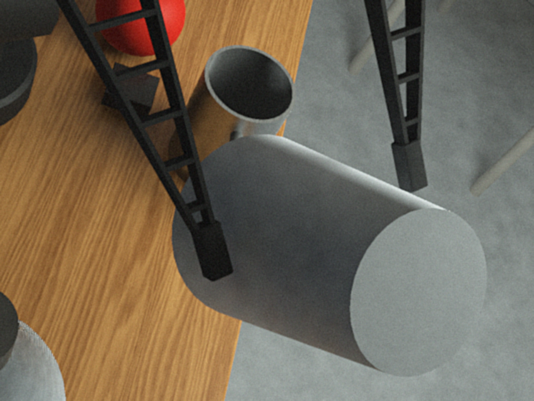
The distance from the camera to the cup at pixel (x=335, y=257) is 28.7 cm.
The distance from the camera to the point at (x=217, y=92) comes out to 73.5 cm.
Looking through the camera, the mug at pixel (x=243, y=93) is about 73.5 cm away.
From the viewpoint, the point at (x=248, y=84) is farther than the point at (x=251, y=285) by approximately 40.1 cm.
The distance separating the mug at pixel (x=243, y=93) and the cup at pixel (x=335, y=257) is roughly 46.3 cm.
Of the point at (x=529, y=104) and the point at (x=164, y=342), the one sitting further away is the point at (x=529, y=104).
